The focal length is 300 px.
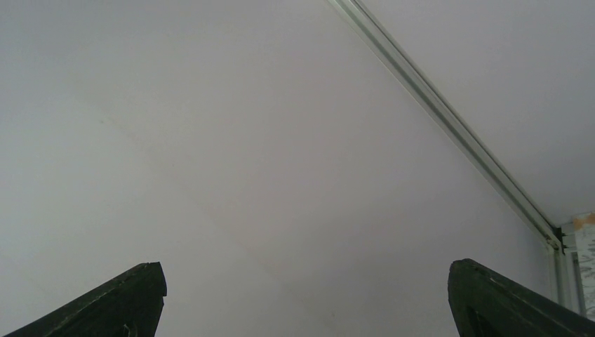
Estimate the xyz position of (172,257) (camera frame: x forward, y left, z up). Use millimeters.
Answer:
(237, 99, -70)

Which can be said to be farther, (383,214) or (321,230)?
(383,214)

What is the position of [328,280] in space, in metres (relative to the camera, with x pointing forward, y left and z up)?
(0.309, -0.031, -0.115)

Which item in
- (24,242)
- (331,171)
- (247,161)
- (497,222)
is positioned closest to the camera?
(24,242)

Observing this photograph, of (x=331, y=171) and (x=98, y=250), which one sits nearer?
(x=98, y=250)

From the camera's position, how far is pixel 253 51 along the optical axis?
0.373 m

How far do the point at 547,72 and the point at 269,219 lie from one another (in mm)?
484

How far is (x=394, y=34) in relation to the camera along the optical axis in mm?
529

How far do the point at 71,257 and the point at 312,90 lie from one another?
311 mm

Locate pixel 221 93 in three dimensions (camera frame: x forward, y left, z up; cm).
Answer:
(32.2, 8.2, 7.8)

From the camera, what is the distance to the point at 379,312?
12.91 inches

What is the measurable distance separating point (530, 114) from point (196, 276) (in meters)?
0.574

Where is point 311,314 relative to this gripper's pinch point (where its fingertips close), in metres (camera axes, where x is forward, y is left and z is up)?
(0.190, -0.011, -0.104)

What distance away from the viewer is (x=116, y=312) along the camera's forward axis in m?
0.073

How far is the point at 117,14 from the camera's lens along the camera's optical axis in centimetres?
28.8

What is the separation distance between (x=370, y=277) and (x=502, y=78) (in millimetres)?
402

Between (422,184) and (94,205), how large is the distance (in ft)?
1.352

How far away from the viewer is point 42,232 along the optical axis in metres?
0.199

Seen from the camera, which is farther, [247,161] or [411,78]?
[411,78]

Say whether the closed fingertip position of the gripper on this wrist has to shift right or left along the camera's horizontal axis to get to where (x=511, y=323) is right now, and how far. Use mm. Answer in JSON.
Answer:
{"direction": "right", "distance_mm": 45}

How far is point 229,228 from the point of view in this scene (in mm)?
271

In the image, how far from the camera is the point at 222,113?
12.33 inches

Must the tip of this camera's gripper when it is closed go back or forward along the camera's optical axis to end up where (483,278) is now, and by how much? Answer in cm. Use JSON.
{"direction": "back", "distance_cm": 1.9}

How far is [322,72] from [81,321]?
1.354 ft

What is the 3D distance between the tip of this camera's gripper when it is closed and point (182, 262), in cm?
17.6

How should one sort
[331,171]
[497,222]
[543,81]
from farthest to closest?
[497,222]
[543,81]
[331,171]

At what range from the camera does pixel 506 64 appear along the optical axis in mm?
480
